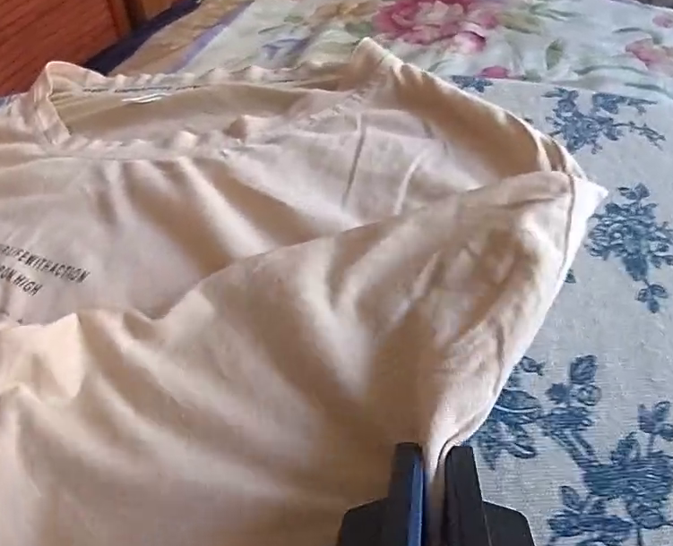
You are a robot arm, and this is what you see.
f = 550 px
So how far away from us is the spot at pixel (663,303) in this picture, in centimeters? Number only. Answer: 14.7
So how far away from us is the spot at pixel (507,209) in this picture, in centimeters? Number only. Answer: 16.1
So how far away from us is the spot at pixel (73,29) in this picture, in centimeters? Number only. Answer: 106.5
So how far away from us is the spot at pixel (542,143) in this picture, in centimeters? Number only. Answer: 19.5
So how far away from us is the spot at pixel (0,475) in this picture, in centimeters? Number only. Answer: 13.4
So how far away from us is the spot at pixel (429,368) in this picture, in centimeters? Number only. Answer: 13.2
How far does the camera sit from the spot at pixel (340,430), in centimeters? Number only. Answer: 13.3
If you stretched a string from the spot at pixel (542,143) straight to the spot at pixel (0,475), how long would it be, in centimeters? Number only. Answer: 21.7
